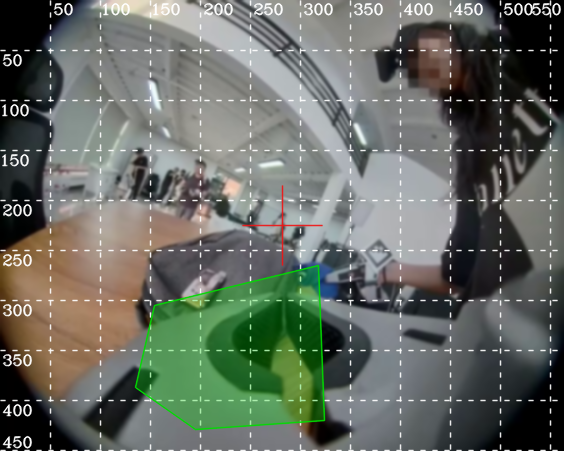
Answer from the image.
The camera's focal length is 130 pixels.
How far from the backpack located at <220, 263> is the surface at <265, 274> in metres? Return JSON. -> {"answer_m": 0.09}
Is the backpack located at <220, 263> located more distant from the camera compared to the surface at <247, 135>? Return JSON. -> {"answer": false}
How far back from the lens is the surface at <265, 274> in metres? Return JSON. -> {"answer_m": 0.25}
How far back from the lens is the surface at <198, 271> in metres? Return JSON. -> {"answer_m": 0.20}
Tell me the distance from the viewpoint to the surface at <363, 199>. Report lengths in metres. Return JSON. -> {"answer_m": 1.78}
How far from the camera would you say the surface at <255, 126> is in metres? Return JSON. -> {"answer_m": 2.35}
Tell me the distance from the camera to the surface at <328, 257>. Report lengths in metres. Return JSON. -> {"answer_m": 2.23}
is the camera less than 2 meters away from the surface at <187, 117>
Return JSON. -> {"answer": false}
